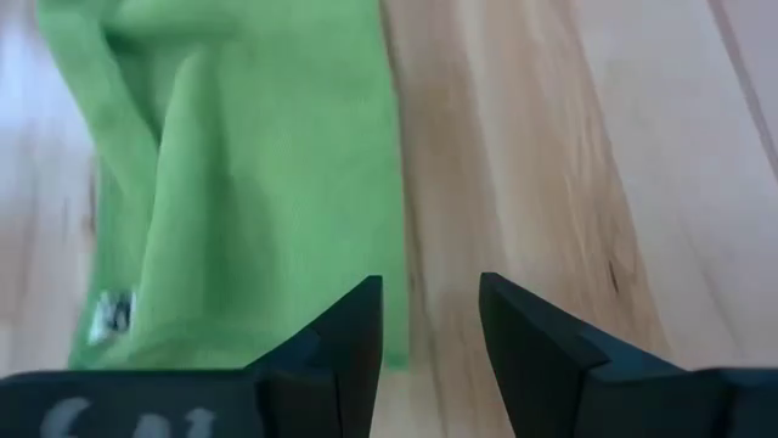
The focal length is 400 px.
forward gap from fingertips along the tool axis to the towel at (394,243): 5 centimetres
